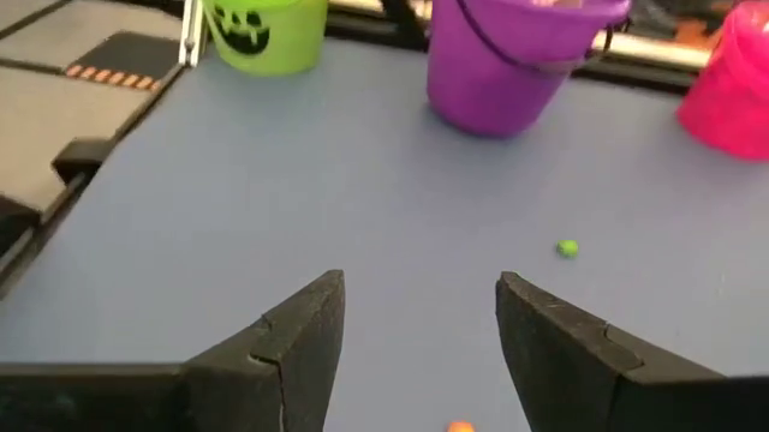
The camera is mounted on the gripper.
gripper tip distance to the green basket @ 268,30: 13 inches
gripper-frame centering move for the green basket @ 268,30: left: 5 inches / up: 4 inches
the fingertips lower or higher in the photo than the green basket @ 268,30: lower
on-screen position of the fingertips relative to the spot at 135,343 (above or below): above
